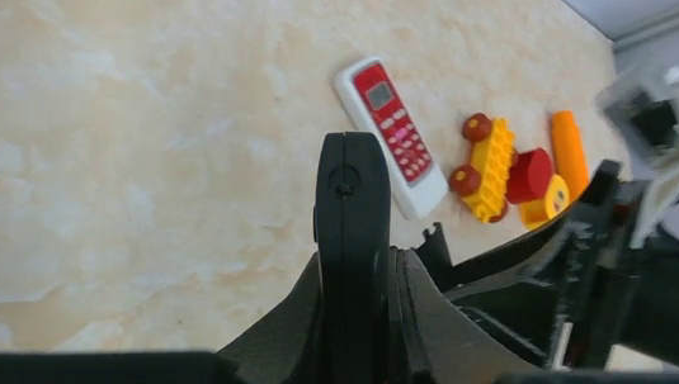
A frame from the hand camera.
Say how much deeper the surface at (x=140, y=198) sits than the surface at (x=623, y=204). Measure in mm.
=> Roughly 68mm
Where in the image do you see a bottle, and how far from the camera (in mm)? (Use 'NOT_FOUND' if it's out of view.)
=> NOT_FOUND
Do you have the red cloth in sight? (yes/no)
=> No
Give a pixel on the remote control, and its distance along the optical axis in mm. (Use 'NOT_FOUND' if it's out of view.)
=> (x=352, y=217), 103mm
